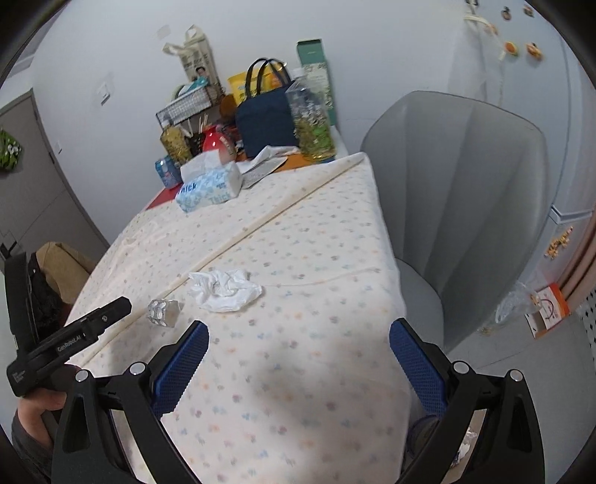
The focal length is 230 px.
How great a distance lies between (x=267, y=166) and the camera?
1.798ft

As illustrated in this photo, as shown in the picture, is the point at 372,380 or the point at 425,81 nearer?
the point at 372,380

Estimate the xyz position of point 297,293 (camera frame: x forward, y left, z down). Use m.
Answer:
(0.256, 0.000, 0.043)

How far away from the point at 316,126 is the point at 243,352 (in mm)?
470

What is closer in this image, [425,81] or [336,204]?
[336,204]

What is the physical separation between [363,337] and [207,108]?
887mm

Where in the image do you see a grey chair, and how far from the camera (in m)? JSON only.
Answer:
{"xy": [466, 194], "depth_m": 0.362}

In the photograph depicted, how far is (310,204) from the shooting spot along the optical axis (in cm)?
38.1

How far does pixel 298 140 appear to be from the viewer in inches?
20.15

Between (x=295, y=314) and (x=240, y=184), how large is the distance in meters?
0.35

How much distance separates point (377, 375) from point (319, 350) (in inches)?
2.34

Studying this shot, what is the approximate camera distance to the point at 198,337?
9.7cm

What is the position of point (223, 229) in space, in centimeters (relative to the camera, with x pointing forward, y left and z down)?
(38.1, 13.0, -4.6)

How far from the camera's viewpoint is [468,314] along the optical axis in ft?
1.16

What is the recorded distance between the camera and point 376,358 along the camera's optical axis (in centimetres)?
18.3

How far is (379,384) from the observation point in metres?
0.17

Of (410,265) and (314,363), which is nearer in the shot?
(314,363)

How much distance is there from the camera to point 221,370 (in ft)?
0.68
